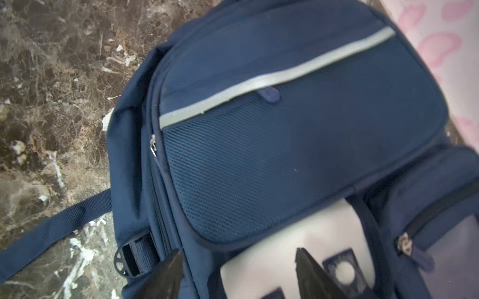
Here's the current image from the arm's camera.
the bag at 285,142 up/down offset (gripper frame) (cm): up: 3.2
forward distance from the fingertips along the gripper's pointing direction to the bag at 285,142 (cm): 6.1
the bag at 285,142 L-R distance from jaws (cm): right: 4.0
